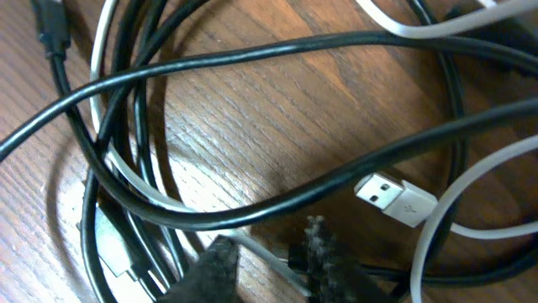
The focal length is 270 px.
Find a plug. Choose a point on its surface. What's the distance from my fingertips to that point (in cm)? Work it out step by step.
Where the fingertips would meet: at (265, 250), depth ≈ 9.5 cm
Plug: at (402, 200), depth ≈ 10.3 cm
Forward = object depth - fingertip depth = 10.3 - 9.5 = 0.8 cm
Right of the fingertips ≈ 5.2 cm
Down from the fingertips ≈ -1.6 cm
Straight-line distance = √(forward² + right² + down²) = √(0.8² + 5.2² + (-1.6)²) = 5.5 cm
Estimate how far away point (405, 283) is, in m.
0.103
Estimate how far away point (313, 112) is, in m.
0.107
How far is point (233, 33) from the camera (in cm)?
10.9
